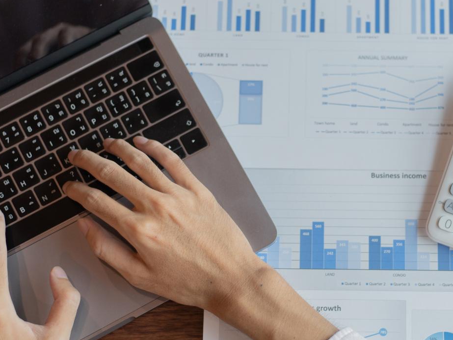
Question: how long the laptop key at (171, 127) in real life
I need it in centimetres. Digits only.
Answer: 4.0

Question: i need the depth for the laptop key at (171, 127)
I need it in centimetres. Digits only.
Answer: 62.4

